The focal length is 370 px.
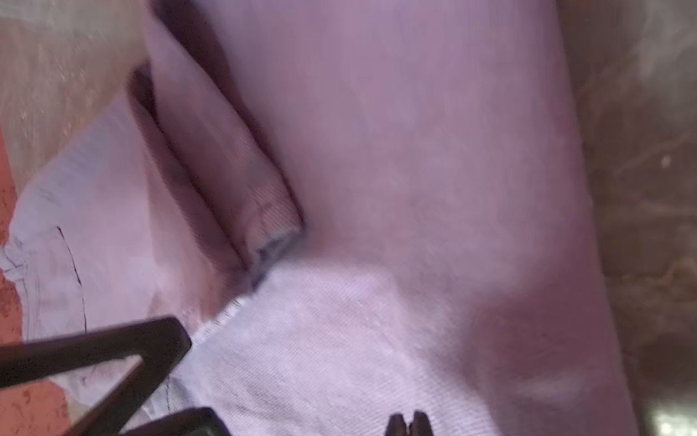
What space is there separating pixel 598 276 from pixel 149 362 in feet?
0.510

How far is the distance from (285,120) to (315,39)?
0.028 m

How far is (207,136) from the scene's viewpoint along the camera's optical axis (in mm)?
157

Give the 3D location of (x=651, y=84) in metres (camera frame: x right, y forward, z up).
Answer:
(0.070, 0.077, 0.029)

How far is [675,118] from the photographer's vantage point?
0.075m

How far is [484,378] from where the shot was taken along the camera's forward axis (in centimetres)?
10.9

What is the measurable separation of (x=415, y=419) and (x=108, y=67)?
0.316m

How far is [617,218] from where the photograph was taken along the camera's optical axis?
8.5cm

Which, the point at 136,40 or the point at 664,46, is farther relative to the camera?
the point at 136,40

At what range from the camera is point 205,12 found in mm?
158

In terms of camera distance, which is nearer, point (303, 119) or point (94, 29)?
point (303, 119)

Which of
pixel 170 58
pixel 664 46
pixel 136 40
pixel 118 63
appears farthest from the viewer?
pixel 118 63

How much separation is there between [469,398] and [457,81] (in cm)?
8.9

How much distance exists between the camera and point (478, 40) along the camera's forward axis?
0.297 feet

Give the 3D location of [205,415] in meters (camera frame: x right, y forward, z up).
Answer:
(-0.038, 0.109, -0.051)

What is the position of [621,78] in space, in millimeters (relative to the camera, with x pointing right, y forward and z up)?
(65, 81, 31)

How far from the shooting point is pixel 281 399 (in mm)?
170

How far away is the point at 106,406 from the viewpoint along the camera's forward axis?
15.0cm

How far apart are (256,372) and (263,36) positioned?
0.440 ft

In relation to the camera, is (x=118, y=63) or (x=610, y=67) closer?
(x=610, y=67)

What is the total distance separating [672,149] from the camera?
7.6 centimetres

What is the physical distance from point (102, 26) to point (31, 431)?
25.39 inches

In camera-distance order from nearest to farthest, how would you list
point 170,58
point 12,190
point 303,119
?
point 303,119 → point 170,58 → point 12,190
